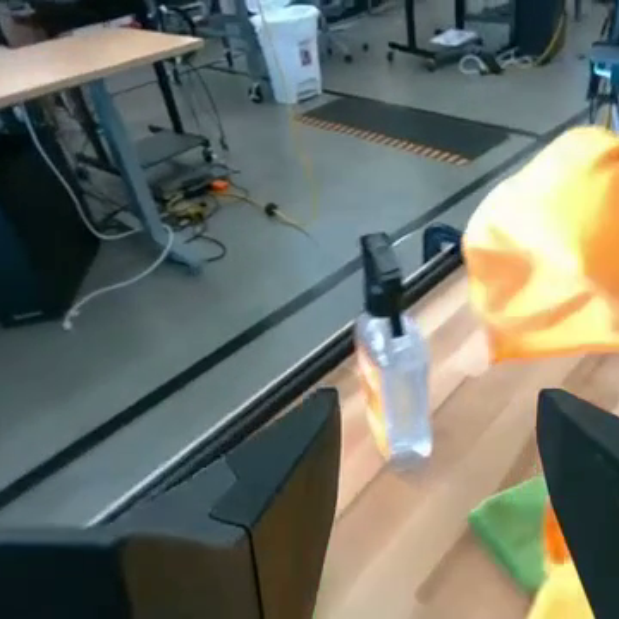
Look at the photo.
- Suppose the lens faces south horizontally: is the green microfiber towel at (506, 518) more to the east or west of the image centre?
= west
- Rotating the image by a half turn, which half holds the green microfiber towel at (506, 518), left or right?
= left
